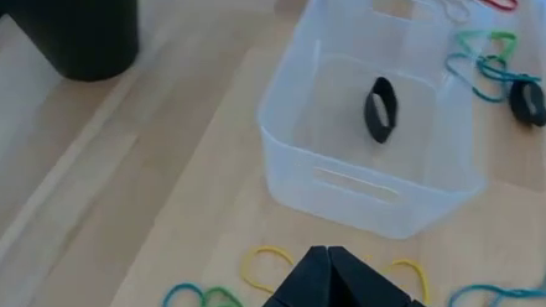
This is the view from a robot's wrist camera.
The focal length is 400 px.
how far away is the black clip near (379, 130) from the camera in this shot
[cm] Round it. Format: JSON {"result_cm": 33}
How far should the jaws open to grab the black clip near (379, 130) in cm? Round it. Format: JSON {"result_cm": 3}
